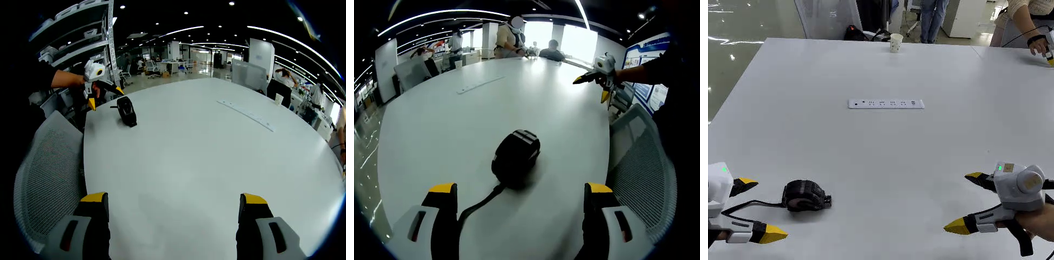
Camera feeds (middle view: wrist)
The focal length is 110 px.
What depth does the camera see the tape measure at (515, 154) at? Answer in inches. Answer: Approx. 5.8 in
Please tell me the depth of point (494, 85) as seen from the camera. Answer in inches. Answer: Approx. 19.9 in
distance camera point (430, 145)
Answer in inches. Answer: Approx. 8.7 in
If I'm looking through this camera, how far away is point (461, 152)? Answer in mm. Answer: Approx. 225 mm
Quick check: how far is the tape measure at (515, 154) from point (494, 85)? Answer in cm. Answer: Approx. 45.9 cm
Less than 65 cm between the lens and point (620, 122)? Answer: Yes
